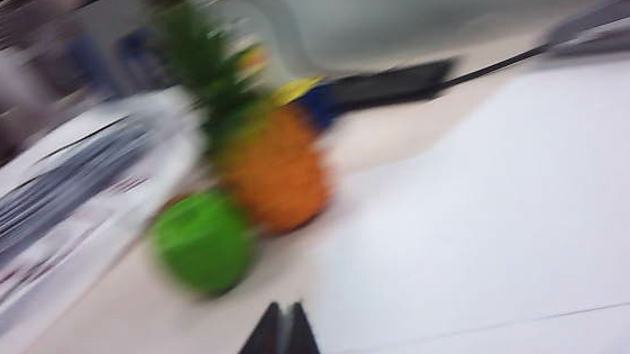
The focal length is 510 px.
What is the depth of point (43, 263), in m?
0.540
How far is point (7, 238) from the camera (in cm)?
58.2
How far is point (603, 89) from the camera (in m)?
0.463
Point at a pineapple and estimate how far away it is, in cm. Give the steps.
Location: (264, 156)
Edge pixels: (185, 2), (304, 221)
Size in pixels = √((304 − 185)² + (221 − 2)²) = 249 px
True size ≈ 20.8 cm
Depth = focal length × true size ÷ size in pixels = 510 × 20.8 ÷ 249 = 42.6 cm
